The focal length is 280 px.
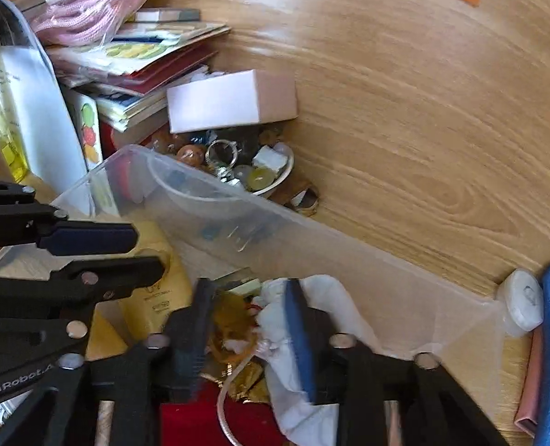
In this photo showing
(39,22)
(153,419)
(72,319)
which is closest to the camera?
(153,419)

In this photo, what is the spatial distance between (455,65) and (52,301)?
256 millimetres

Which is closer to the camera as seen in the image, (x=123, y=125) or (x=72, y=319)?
(x=72, y=319)

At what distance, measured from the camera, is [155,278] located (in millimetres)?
135

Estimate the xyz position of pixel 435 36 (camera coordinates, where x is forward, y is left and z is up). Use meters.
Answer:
(0.140, -0.114, 0.125)

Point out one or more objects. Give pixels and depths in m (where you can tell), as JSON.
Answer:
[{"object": "clear plastic bin", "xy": [411, 294]}, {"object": "red pouch", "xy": [219, 432]}, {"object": "white box", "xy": [231, 101], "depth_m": 0.161}, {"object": "white cloth", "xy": [324, 303]}]

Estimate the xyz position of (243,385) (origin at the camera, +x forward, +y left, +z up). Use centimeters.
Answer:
(12.7, 1.4, -8.3)

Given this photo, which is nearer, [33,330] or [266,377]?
[33,330]

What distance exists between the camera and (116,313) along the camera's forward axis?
14.6 cm

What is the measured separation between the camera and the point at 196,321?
87 mm

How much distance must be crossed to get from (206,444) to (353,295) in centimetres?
11.8

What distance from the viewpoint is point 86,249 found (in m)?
0.121

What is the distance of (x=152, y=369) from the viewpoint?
66 millimetres

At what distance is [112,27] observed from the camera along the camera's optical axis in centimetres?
13.7

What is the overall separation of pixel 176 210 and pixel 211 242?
3.5 cm

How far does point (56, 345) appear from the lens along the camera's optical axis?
2.42 inches

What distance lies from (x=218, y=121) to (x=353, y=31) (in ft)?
0.386

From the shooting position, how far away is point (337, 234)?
0.142 m
